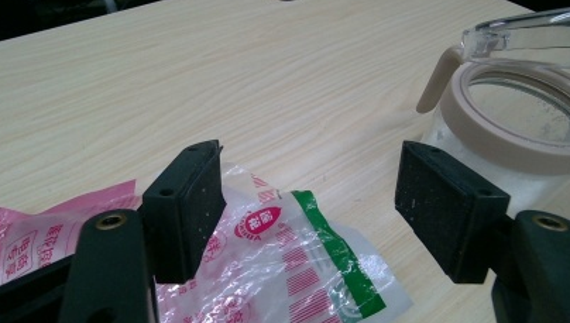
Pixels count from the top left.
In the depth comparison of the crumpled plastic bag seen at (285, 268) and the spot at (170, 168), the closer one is the spot at (170, 168).
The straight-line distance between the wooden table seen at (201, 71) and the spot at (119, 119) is 0.10 metres.
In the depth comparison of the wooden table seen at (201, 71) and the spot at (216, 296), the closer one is the spot at (216, 296).
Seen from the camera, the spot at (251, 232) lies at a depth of 0.17 metres.
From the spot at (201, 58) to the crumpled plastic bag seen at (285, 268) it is 0.27 metres.
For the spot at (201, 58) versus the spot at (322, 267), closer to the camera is the spot at (322, 267).
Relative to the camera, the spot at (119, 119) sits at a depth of 0.28 metres.
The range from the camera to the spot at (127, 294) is 0.05 metres.
